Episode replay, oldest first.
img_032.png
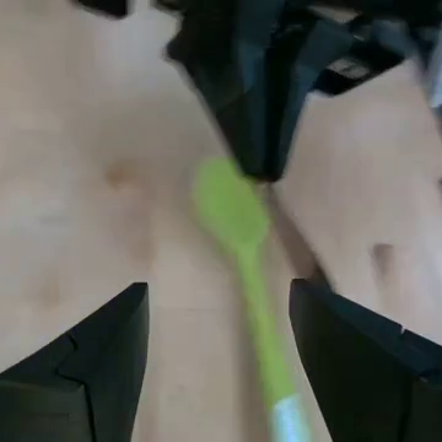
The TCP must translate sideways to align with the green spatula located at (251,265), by 2.9 centimeters to the right.
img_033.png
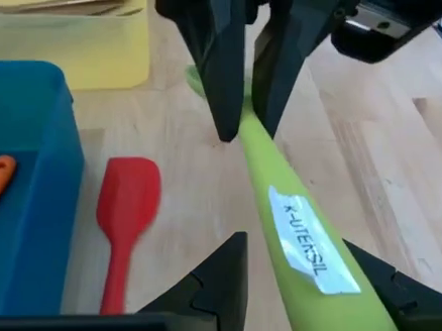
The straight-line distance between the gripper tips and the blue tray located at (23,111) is 19.8 centimeters.
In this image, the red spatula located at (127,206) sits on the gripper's left.
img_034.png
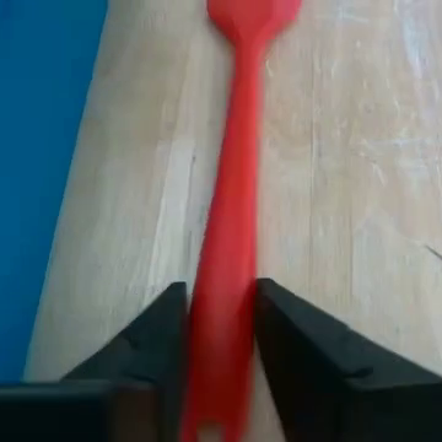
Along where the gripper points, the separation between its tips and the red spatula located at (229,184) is 0.8 centimeters.
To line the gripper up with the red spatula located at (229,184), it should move 0.3 centimeters to the right and 2.9 centimeters up.
